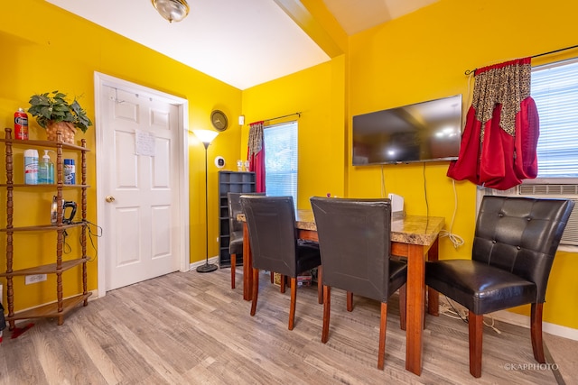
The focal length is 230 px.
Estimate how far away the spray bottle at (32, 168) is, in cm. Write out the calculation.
Opposite edges: (31, 148), (31, 184)
True size ≈ 27.1 cm
Apparent size = 184 − 148 = 36 px
Depth = focal length × true size / apparent size = 230 × 27.1 / 36 = 173.1 cm
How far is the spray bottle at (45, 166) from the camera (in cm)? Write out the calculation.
Opposite edges: (46, 149), (46, 183)
True size ≈ 27.2 cm
Apparent size = 183 − 149 = 34 px
Depth = focal length × true size / apparent size = 230 × 27.2 / 34 = 184.0 cm
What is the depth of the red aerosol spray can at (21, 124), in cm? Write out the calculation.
Opposite edges: (21, 107), (21, 140)
True size ≈ 23.6 cm
Apparent size = 140 − 107 = 33 px
Depth = focal length × true size / apparent size = 230 × 23.6 / 33 = 164.5 cm
